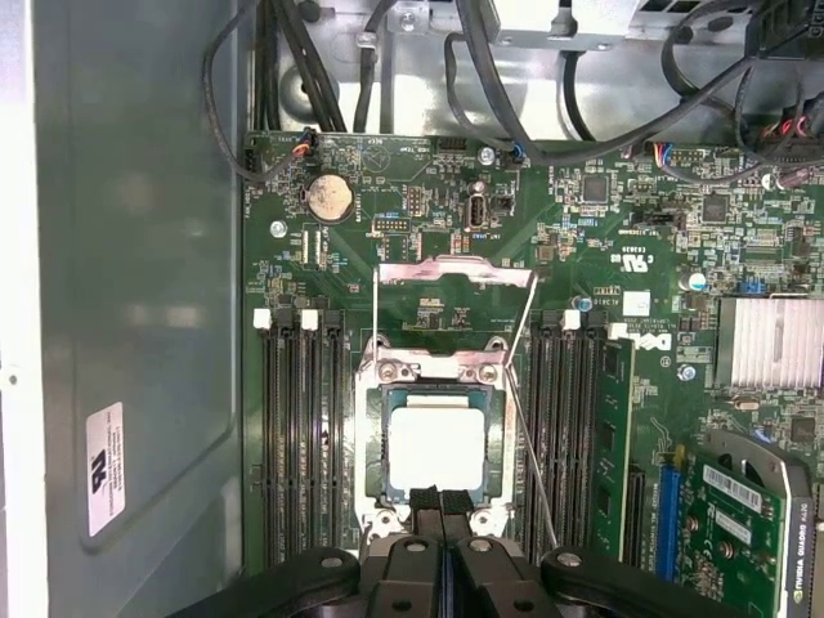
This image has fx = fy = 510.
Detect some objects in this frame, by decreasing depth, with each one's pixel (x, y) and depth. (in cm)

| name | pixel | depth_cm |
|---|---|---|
| black RAM slot | [634, 534] | 24.8 |
| blue expansion slot | [667, 529] | 24.5 |
| black cable | [368, 57] | 24.4 |
| black cable | [258, 104] | 24.3 |
| black cable | [271, 49] | 24.3 |
| black RAM slot | [271, 473] | 24.2 |
| black cable | [571, 59] | 23.8 |
| black RAM slot | [286, 376] | 23.7 |
| silver heatsink | [764, 343] | 23.6 |
| black RAM slot | [312, 340] | 23.4 |
| black cable | [301, 31] | 23.4 |
| black cable | [464, 121] | 23.3 |
| black cable | [681, 85] | 22.5 |
| green computer motherboard | [616, 358] | 22.5 |
| black RAM slot | [334, 319] | 22.2 |
| black cable | [206, 75] | 18.8 |
| black cable | [478, 43] | 16.4 |

